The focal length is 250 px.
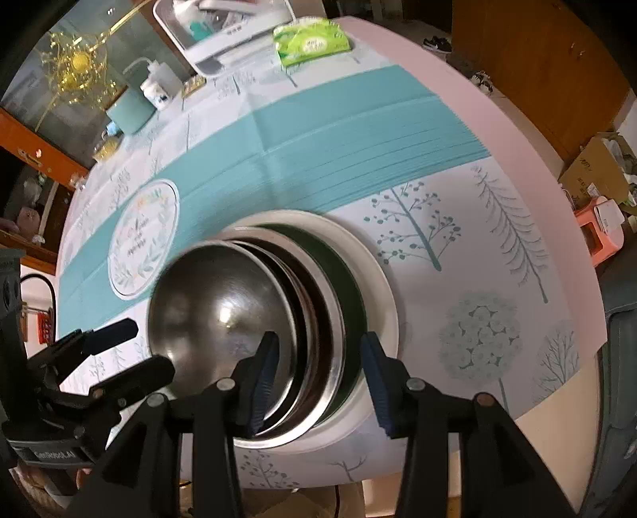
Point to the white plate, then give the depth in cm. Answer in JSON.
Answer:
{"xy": [381, 286], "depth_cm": 18.7}

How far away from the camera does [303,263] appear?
13.8cm

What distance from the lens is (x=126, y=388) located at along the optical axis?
0.081 meters

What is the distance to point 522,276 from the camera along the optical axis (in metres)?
0.170

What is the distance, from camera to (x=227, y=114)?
0.325 meters

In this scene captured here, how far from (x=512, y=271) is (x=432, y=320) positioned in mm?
95

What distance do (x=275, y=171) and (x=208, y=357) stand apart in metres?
0.212

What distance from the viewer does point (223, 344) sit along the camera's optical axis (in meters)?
0.153

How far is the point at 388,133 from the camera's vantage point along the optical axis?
0.787 feet

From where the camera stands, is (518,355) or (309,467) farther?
(309,467)

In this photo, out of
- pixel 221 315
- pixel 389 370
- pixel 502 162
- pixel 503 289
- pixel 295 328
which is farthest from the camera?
pixel 502 162

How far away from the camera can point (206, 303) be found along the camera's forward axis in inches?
5.88

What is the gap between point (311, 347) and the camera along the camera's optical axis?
0.377 feet

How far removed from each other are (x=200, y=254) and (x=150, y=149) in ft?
1.470

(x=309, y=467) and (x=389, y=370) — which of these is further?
(x=309, y=467)

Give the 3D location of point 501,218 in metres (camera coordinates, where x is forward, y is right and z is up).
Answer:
(0.187, 0.180, 0.055)

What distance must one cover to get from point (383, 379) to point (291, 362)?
47 mm

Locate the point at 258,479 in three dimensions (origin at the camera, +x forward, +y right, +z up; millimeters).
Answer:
(182, -64, -215)
